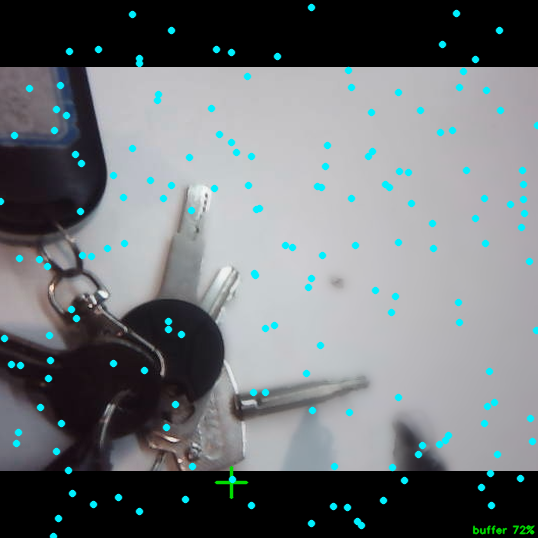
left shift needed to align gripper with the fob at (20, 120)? yes
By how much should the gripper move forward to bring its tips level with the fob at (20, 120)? 3.9 centimetres
